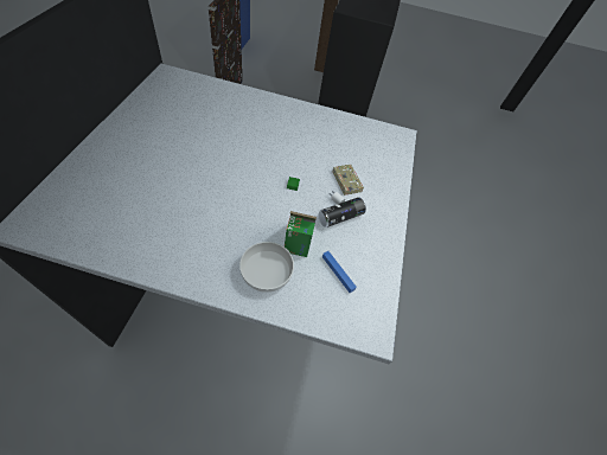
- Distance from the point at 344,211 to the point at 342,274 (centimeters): 18.4
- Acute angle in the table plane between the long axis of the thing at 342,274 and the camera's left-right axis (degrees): 56
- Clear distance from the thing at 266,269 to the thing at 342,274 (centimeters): 8.7
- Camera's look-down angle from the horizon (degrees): 55
